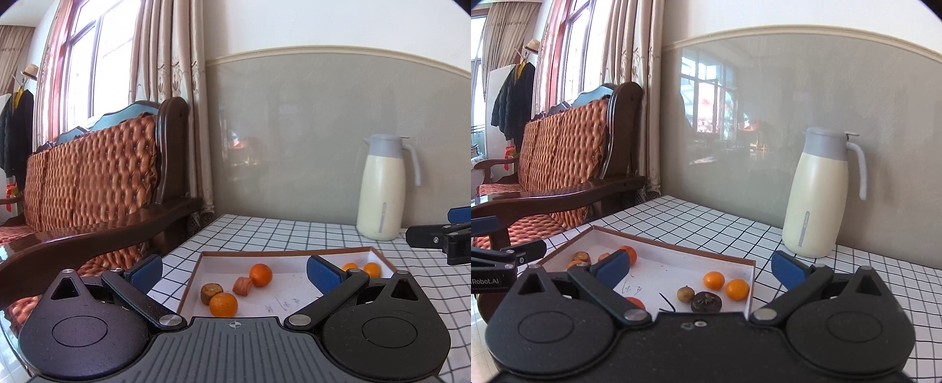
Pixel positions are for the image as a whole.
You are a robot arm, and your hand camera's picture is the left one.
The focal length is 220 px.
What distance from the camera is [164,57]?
0.665m

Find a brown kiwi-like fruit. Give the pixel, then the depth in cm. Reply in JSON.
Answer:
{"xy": [209, 292], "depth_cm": 31.2}

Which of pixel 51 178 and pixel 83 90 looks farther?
pixel 83 90

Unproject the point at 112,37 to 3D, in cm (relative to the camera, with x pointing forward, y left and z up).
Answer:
(99.7, 83.0, 111.8)

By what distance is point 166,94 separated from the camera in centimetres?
70.4

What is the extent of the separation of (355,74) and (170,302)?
0.776 m

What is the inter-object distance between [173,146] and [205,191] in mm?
200

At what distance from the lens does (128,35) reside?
938mm

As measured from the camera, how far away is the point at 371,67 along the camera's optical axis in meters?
0.504

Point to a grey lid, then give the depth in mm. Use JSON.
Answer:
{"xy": [385, 146], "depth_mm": 449}

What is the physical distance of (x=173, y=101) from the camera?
0.633 metres

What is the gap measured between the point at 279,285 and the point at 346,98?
581 millimetres

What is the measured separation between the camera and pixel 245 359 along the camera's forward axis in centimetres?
4.6

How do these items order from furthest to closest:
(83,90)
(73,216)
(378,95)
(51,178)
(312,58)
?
1. (83,90)
2. (51,178)
3. (73,216)
4. (312,58)
5. (378,95)

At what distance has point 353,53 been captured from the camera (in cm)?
51.2

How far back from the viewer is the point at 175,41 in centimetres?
64.5

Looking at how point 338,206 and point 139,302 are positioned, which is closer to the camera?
point 139,302

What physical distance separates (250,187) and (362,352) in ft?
2.377

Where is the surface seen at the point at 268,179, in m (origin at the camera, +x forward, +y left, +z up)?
(0.730, -0.110, 0.080)
